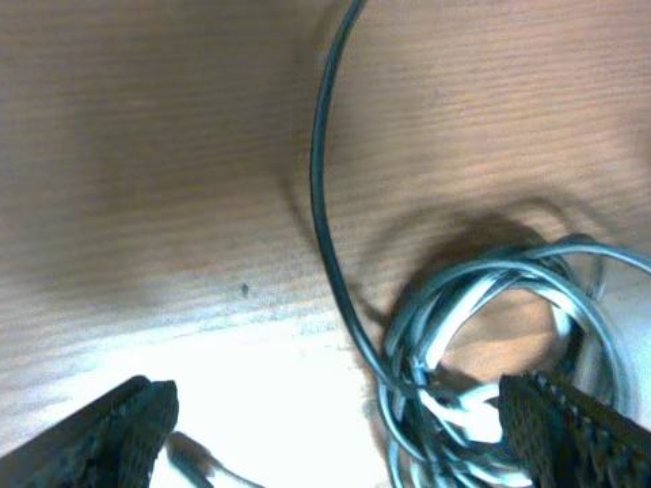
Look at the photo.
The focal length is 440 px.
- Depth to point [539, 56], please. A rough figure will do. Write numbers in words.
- Twenty centimetres.
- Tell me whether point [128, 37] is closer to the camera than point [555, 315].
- Yes.
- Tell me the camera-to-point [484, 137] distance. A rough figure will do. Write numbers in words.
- Twenty centimetres.
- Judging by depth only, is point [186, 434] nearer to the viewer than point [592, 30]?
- Yes.
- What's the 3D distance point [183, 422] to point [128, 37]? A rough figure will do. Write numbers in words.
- Fourteen centimetres.
